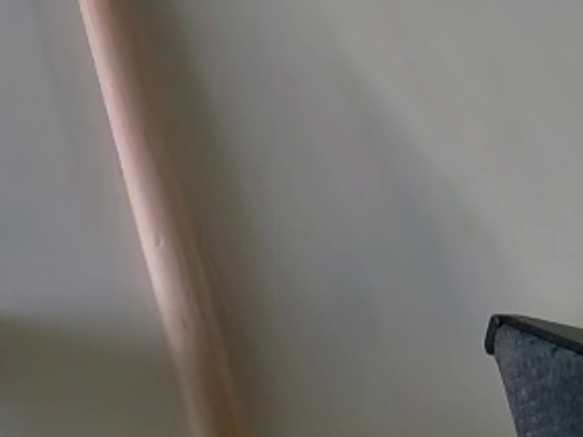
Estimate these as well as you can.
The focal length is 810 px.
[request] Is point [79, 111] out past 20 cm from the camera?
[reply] no
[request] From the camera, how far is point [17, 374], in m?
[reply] Approximately 0.097 m.
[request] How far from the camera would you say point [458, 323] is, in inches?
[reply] I'd say 4.6 in.
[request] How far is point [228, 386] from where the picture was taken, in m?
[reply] Approximately 0.102 m.
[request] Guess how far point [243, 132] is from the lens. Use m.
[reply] The depth is 0.113 m.
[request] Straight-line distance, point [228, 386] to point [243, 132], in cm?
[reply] 3.5 cm or so.
